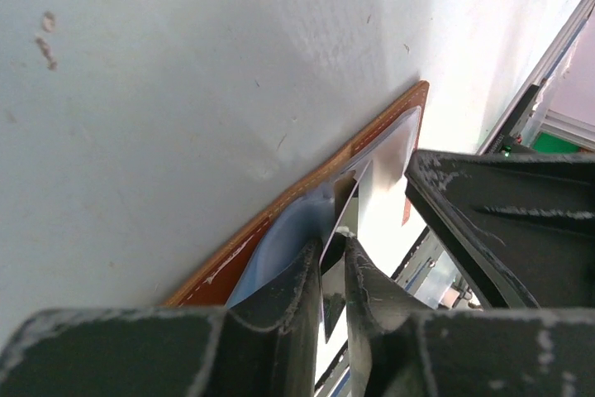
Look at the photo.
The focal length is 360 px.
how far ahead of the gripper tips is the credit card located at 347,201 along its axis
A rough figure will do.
12 mm
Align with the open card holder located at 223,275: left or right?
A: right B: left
B
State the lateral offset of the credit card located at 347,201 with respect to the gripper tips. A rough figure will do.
7 mm right
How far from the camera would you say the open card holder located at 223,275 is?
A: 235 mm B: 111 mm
B
